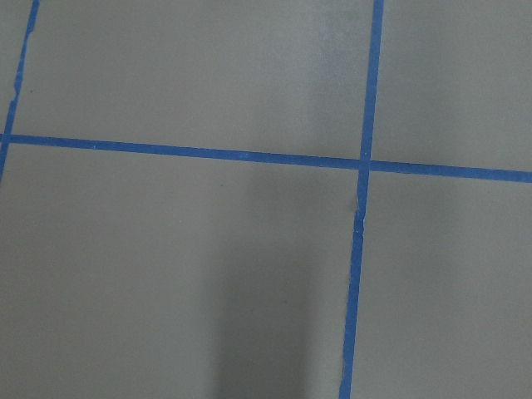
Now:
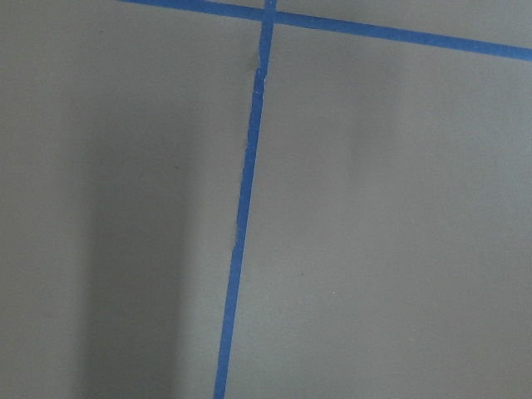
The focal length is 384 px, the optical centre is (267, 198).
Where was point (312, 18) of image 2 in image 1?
[404, 165]
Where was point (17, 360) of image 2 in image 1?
out of view
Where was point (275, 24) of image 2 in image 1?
[371, 171]
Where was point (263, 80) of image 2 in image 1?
[363, 220]
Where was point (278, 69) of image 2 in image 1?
[376, 210]
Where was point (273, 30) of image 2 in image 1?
[369, 177]
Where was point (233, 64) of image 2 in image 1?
[335, 207]
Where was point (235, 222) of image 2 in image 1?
[342, 356]
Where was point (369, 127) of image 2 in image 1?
[471, 261]
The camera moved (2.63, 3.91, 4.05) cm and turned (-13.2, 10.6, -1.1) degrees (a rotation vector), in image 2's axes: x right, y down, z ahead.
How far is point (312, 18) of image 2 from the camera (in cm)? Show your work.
In image 1: (404, 165)
Lens distortion: small
With the camera's turn undone = (404, 165) rotated by (13.2, -10.6, 1.1) degrees = (334, 78)
Disparity in y = 78 − 18 = 60 px
Pixels from centre = 78 − 198 = -120 px
Depth = (focal length × move down − pixels from centre × move ahead) / disparity = (384 × 3.91 − (-120) × 4.05) / 60 = (1501.44 − (-486)) / 60 = 1987.44 / 60 = 33.1 cm
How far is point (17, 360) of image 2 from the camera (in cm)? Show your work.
In image 1: out of view, so can't triangulate
Estimated depth ≈ 35.1 cm
